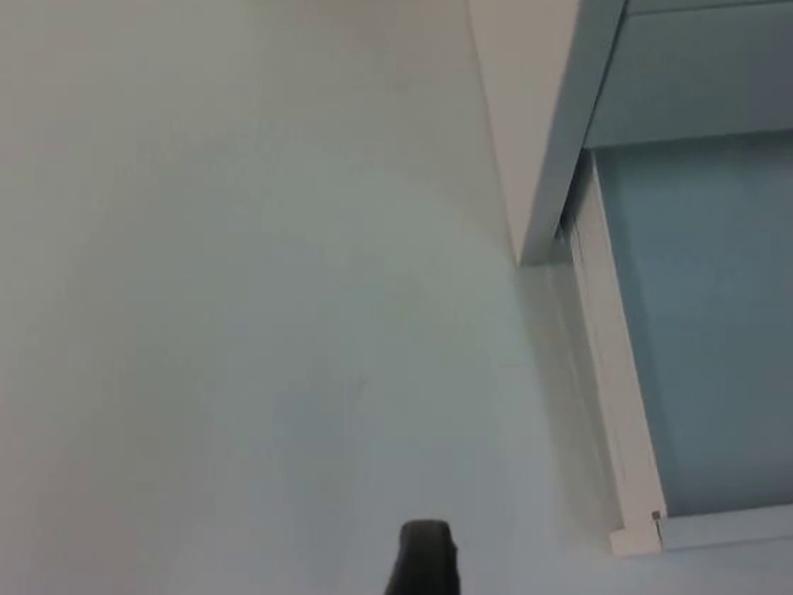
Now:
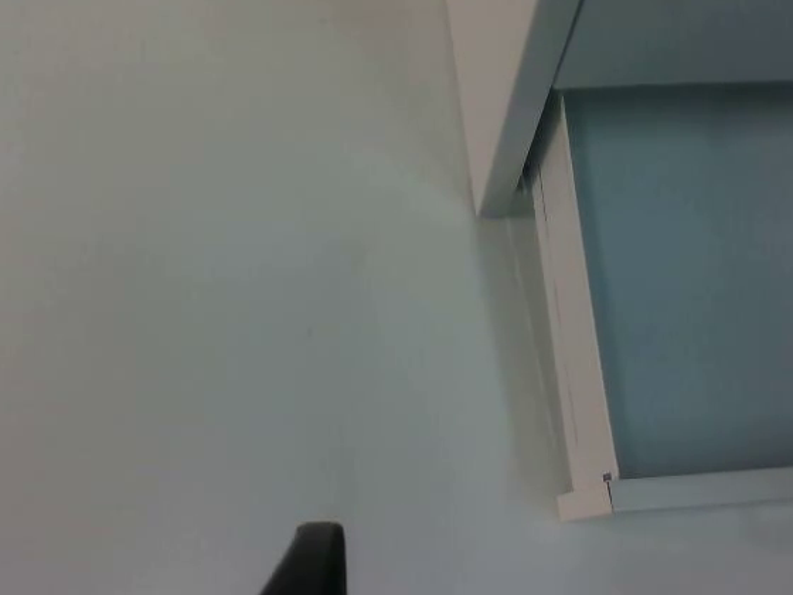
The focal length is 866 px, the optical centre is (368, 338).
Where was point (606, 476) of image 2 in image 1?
[655, 514]
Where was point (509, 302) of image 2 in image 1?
[552, 346]
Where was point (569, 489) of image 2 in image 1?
[621, 526]
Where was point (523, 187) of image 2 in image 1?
[560, 237]
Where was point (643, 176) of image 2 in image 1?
[677, 219]
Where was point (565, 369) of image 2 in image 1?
[610, 409]
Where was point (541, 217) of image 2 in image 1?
[579, 264]
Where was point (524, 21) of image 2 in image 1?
[554, 91]
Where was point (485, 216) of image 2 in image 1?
[525, 264]
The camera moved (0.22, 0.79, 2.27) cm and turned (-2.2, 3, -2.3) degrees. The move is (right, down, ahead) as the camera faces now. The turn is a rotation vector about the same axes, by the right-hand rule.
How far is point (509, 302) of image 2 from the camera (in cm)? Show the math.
Match in image 1: (552, 346)
Lens distortion: small
Without the rotation = (552, 346) rotated by (2.2, -3, 2.3) degrees = (505, 319)
Disparity in y = 319 - 302 = 17 px
Pixels from centre = 319 - 338 = -19 px
Depth = (focal length · move down - pixels from centre · move ahead) / disparity = (866 · 0.79 - (-19) · 2.27) / 17 = (684.14 - (-43.13)) / 17 = 727.27 / 17 = 42.8 cm
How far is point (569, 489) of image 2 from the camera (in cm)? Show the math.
Match in image 1: (621, 526)
Lens distortion: small
Without the rotation = (621, 526) rotated by (2.2, -3, 2.3) degrees = (564, 498)
Disparity in y = 498 - 489 = 9 px, too small to triangulate
Estimated depth ≈ 39.0 cm
